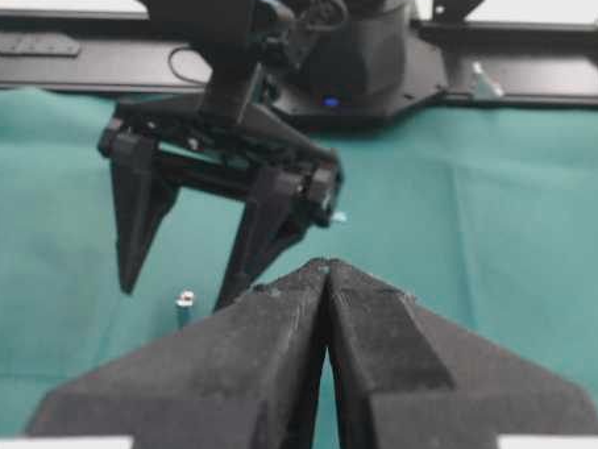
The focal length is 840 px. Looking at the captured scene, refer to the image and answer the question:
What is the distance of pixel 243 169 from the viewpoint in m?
0.47

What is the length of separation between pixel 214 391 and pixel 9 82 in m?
0.77

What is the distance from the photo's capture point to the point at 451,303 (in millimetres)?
541

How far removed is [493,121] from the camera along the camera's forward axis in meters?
0.74

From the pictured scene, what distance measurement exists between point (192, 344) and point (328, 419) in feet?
1.30

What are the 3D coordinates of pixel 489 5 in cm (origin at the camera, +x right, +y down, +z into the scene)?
(20.7, -23.8, 91.2)

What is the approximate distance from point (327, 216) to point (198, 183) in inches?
3.17

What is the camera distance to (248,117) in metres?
0.45

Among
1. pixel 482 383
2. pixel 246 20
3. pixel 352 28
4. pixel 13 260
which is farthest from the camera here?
pixel 352 28

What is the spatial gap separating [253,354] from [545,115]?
0.72 meters

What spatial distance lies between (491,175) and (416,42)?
237mm

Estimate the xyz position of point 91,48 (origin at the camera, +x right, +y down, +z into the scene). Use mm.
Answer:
(-208, -177, 850)

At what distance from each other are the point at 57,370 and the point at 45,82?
37.6cm

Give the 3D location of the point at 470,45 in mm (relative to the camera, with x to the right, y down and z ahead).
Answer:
(181, -188, 883)

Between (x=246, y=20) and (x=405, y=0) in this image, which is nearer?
(x=246, y=20)

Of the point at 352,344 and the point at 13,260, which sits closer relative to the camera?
the point at 352,344

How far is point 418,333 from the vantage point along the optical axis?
0.267ft

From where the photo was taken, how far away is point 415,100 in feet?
2.46

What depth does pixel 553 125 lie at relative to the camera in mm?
739

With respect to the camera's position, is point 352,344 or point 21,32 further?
point 21,32

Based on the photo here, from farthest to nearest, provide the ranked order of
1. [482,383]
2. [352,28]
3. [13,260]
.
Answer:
1. [352,28]
2. [13,260]
3. [482,383]

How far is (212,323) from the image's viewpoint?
8.6cm

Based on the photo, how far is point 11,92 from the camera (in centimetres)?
74.2
